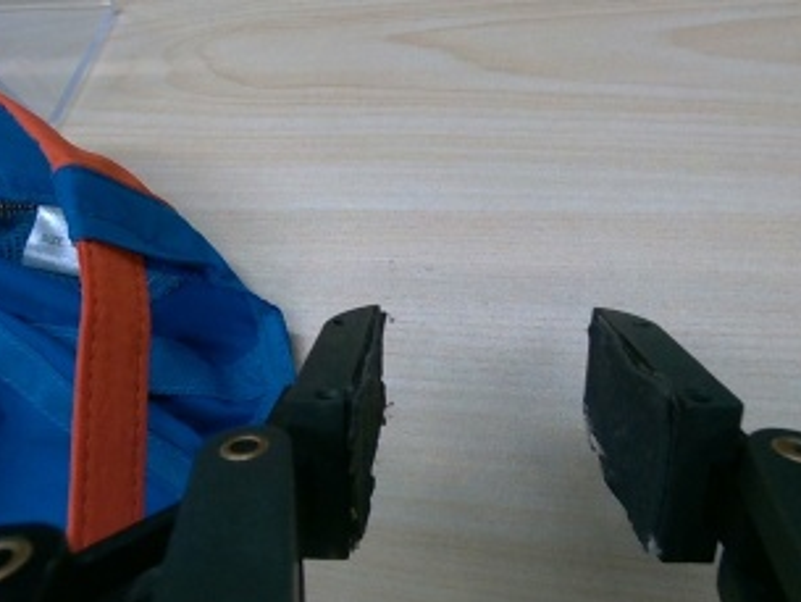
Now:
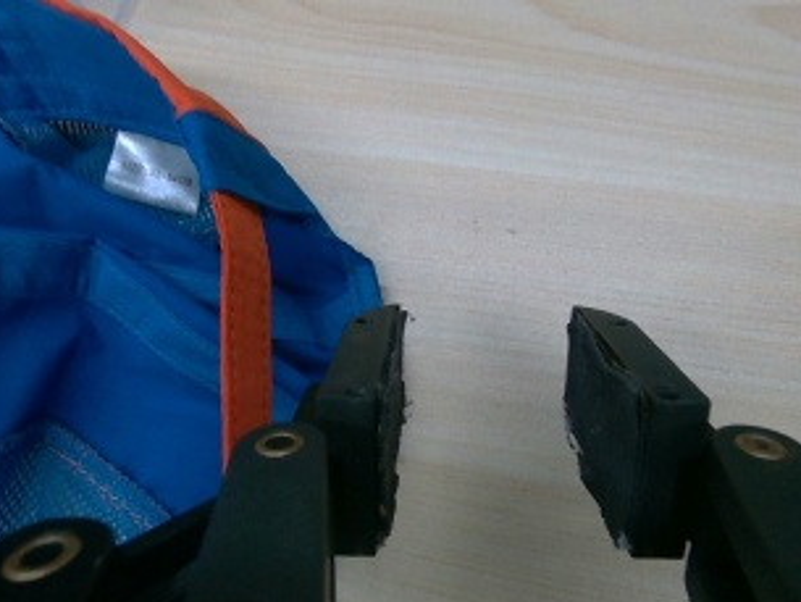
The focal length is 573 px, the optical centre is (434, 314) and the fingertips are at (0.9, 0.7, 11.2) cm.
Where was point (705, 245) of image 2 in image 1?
[633, 263]
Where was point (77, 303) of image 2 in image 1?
out of view
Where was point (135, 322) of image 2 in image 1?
[27, 387]
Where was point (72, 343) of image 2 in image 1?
out of view
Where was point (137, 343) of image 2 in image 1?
[32, 410]
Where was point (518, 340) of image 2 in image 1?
[437, 379]
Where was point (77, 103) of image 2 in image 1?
out of view
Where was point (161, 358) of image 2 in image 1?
[54, 424]
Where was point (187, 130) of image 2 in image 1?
[59, 183]
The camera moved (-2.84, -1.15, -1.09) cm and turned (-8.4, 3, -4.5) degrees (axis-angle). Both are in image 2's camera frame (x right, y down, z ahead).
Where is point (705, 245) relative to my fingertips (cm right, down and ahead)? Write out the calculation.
In image 1: (633, 263)
Lens distortion: small
With the camera's turn undone = (633, 263) rotated by (8.4, -3, 4.5) degrees = (611, 193)
Parallax in x = 611 − 705 = -94 px
Pixels from centre = 611 − 434 = 177 px
Depth = (focal length × move right − pixels from centre × move ahead) ÷ parallax = (573 × (-2.84) − 177 × (-1.09)) ÷ (-94) = (-1627.32 − (-192.93)) ÷ (-94) = -1434.39 ÷ (-94) = 15.3 cm
Right of the camera = (x − centre x) × depth ÷ focal length = (705 − 434) × 15.3 ÷ 573 = 7.2 cm
Down from the camera = (y − centre y) × depth ÷ focal length = (245 − 314) × 15.3 ÷ 573 = -1.8 cm
Offset = (right, down, depth) − fingertips = (7.2, -1.8, 15.3) − (0.9, 0.7, 11.2) = (6.3, -2.5, 4.1) cm
Would closing now pinch that exact spot? no
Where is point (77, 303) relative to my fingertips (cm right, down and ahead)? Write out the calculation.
In image 1: out of view, so can't triangulate
Depth ≈ 13.8 cm
Right of the camera = (x − centre x) × depth ÷ focal length = (77 − 434) × 13.8 ÷ 573 = -8.6 cm
Down from the camera = (y − centre y) × depth ÷ focal length = (303 − 314) × 13.8 ÷ 573 = -0.3 cm
Offset = (right, down, depth) − fingertips = (-8.6, -0.3, 13.8) − (0.9, 0.7, 11.2) = (-9.5, -1.0, 2.6) cm
Would closing now pinch that exact spot? no
